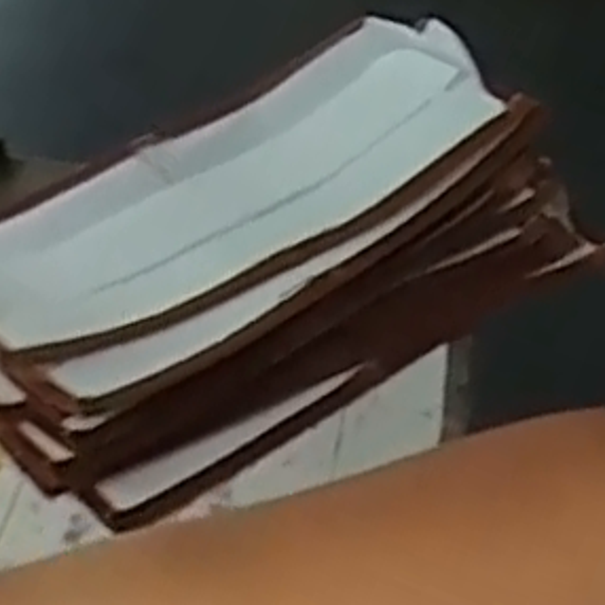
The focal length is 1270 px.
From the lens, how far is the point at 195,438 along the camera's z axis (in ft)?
1.41

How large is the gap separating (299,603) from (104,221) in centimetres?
21.3

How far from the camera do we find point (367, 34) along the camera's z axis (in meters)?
0.54

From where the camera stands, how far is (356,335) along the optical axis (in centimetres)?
46.1

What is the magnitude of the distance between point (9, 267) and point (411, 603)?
0.21 meters

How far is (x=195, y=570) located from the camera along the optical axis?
30.8 cm

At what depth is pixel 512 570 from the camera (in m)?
0.34

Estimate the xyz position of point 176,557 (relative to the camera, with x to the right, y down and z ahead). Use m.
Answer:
(-0.030, 0.061, 0.307)

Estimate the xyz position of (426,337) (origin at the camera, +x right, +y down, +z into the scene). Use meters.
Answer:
(0.046, 0.013, 0.474)

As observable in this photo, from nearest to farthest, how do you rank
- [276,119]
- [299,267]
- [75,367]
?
[75,367], [299,267], [276,119]

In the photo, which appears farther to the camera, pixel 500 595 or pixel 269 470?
pixel 269 470

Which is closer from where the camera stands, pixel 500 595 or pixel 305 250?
pixel 500 595

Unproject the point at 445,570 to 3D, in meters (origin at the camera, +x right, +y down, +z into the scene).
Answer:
(0.037, 0.070, 0.337)

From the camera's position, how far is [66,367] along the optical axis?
41.4cm

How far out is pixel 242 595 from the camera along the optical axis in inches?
12.35

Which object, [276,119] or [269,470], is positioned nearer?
[269,470]

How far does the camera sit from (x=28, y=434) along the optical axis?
0.40 metres

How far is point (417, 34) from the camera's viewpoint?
0.52 meters

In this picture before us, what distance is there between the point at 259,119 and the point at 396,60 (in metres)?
0.06

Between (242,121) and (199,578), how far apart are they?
0.830ft

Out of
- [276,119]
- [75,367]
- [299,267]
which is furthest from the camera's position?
[276,119]

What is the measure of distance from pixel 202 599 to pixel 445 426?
0.16 m

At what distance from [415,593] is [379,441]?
11.3cm
